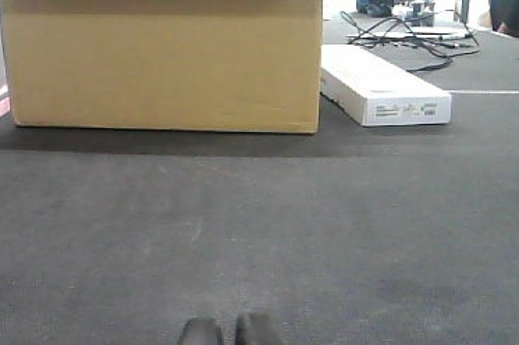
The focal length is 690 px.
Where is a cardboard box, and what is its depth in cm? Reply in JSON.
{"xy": [196, 43], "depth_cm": 94.2}
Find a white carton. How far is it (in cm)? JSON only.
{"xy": [376, 92], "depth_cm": 104.9}
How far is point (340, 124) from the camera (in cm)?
104.2
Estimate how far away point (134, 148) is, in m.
0.91
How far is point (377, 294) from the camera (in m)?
0.53
